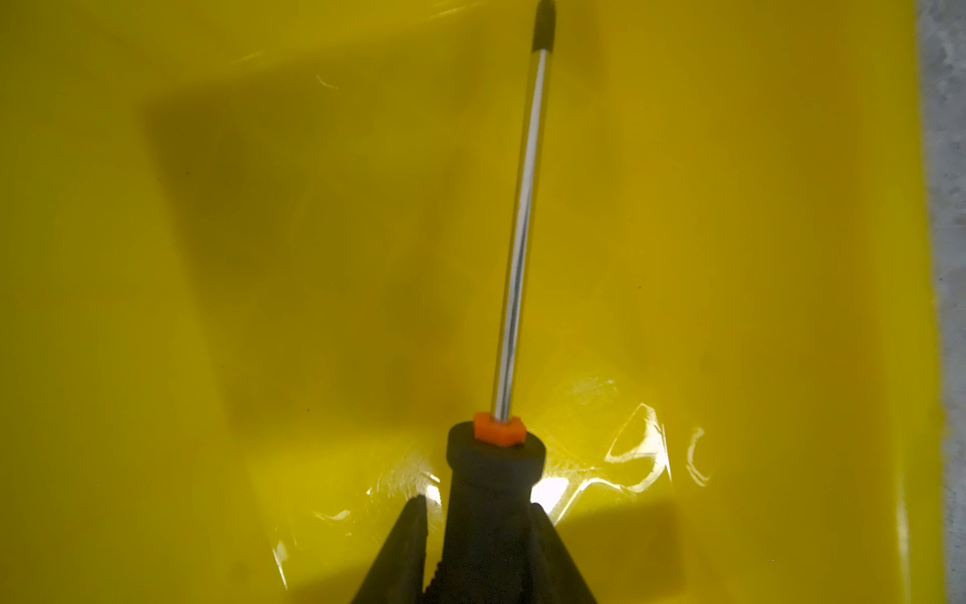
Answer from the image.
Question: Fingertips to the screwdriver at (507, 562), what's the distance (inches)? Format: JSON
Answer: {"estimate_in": 0.8}

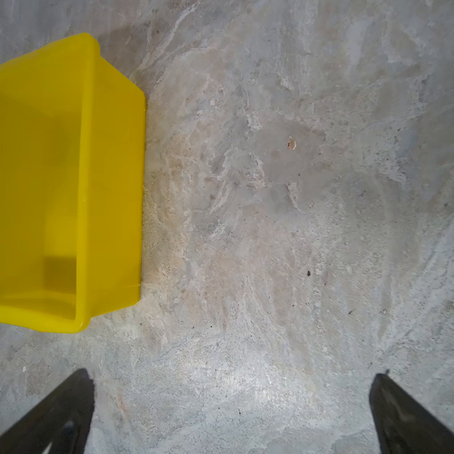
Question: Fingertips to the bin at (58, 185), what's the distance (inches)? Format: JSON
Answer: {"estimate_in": 14.4}

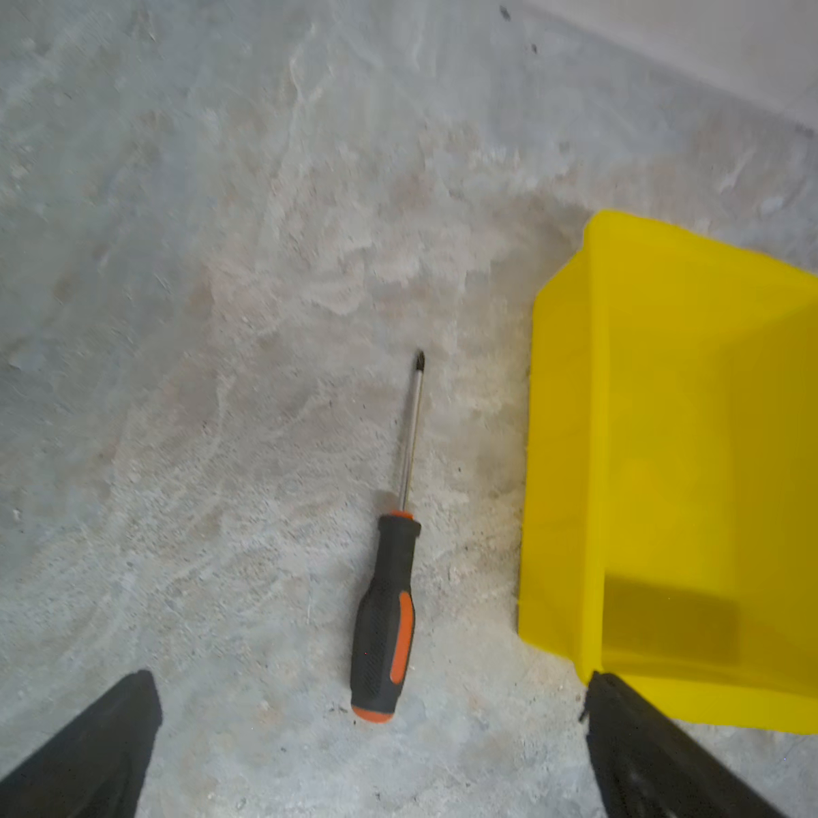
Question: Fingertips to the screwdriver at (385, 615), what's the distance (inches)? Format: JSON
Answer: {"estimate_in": 5.8}

